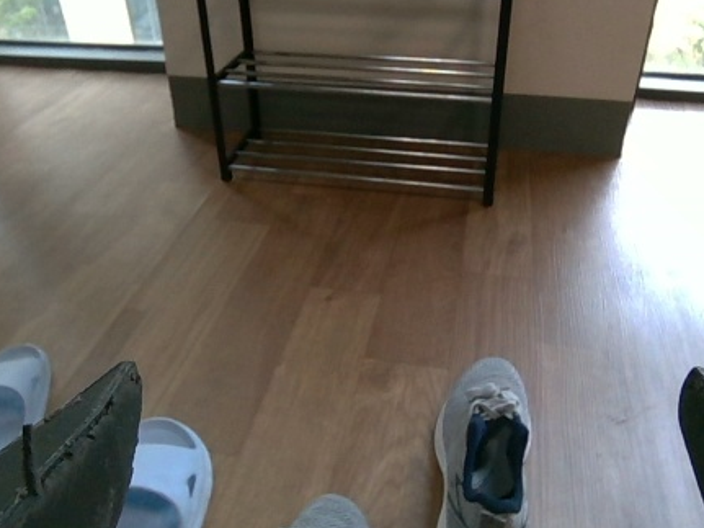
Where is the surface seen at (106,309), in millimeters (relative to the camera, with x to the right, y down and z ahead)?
(-341, 63, 911)

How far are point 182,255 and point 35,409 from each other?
0.357m

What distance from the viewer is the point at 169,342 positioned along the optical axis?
85.6 cm

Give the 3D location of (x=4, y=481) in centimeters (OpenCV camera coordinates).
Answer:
(-3.9, 2.4, 7.3)

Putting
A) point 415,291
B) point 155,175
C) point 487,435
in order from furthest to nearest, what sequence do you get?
1. point 155,175
2. point 415,291
3. point 487,435

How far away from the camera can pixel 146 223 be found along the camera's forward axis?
109.4cm

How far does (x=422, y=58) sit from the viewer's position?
3.991 ft

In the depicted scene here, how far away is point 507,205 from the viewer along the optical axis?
1.129 meters

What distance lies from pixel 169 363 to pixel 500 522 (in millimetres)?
468

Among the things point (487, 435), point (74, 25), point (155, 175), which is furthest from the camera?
point (74, 25)

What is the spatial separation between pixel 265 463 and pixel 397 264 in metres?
0.392

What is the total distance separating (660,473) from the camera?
0.683m

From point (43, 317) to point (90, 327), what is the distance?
76 mm

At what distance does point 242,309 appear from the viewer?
0.909 meters

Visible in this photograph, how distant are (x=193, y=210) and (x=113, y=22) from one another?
41.74 inches

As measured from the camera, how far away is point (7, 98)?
61.30 inches

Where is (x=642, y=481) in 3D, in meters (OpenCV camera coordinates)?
(0.301, 0.225, 0.676)

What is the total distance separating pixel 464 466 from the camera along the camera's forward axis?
1.752 ft

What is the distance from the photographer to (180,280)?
963 millimetres

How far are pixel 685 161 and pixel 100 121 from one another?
4.054 feet

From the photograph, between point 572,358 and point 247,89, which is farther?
point 247,89

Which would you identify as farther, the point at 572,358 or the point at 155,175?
the point at 155,175

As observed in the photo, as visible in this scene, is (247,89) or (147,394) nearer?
(147,394)
